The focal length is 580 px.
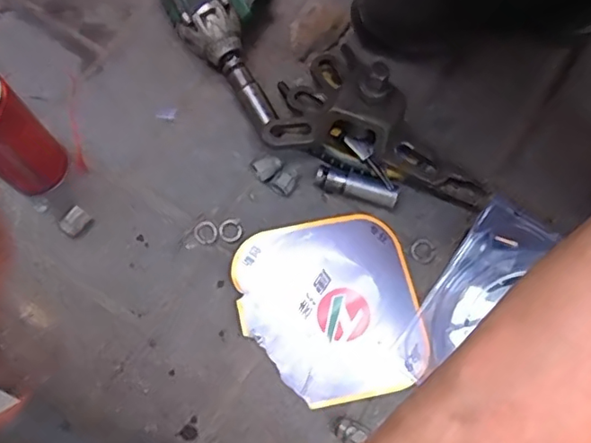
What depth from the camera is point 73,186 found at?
55.3 centimetres

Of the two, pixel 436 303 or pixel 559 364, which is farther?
pixel 436 303

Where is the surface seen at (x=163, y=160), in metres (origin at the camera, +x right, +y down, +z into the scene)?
(-0.128, -0.058, 0.559)

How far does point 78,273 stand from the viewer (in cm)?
53.2

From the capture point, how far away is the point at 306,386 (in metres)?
0.515

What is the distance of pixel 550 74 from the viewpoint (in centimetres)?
59.3

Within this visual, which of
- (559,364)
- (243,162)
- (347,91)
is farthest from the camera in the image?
(243,162)

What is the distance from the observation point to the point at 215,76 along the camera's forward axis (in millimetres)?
584

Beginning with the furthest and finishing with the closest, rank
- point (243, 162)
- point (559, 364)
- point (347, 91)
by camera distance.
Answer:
point (243, 162) → point (347, 91) → point (559, 364)

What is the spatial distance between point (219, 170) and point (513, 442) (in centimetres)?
39.2

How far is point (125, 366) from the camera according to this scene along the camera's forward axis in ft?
1.695

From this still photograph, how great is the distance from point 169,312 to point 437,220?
0.267 m

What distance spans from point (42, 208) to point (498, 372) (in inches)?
17.66

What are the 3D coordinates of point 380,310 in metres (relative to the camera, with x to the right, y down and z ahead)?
(0.076, 0.081, 0.522)

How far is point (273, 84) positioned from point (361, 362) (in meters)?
0.285

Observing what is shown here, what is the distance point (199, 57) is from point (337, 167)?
18.4 centimetres

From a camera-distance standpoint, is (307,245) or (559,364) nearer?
(559,364)

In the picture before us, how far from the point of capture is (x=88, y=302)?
0.528 meters

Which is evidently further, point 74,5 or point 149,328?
point 74,5

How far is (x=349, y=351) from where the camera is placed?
0.519m

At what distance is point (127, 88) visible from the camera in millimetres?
577

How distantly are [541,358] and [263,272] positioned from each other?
12.46 inches

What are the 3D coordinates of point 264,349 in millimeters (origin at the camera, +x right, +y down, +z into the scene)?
(-28, 115, 521)
